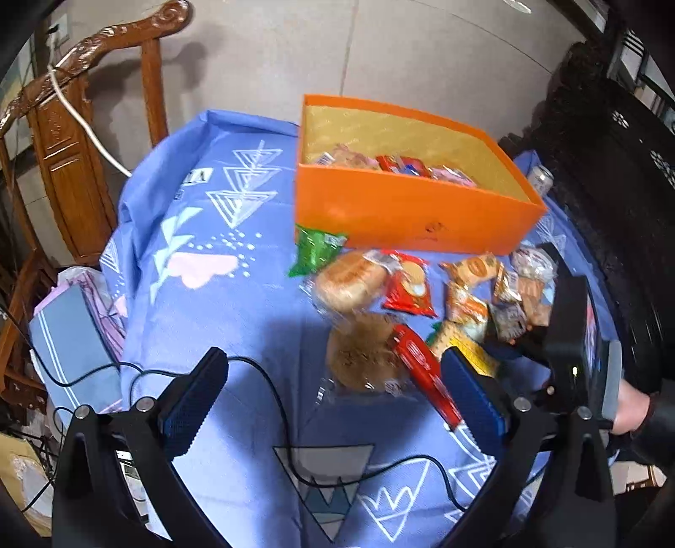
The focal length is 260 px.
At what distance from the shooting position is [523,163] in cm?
45.6

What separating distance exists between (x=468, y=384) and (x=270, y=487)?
0.660 ft

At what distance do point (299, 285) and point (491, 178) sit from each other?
376mm

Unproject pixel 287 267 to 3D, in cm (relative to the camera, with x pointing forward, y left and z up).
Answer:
(29.4, 5.4, 1.1)

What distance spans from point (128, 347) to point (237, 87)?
0.492m

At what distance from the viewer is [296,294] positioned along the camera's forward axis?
27.7 cm

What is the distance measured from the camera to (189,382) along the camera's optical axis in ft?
0.248

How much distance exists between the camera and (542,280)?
30.2cm

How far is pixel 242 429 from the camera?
0.196 m

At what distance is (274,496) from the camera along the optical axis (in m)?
0.165

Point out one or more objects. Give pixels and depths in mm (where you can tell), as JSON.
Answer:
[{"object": "wooden chair", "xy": [63, 139]}, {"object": "black cable", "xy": [287, 430]}, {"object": "brown pastry", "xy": [363, 354], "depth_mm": 221}, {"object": "green pack", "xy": [317, 249], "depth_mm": 268}, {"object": "round bread", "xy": [350, 283], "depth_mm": 235}, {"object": "orange box", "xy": [405, 215], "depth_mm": 271}]

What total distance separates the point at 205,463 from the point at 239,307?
16.6 centimetres

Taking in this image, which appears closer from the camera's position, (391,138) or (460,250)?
(460,250)

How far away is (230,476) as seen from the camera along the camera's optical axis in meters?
0.169

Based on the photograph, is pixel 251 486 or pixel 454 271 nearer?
pixel 251 486

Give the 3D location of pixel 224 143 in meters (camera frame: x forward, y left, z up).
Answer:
(0.419, 0.210, 0.257)

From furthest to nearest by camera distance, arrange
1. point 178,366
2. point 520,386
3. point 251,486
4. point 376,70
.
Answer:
point 376,70
point 520,386
point 178,366
point 251,486

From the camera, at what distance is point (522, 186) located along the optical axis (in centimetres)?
30.3
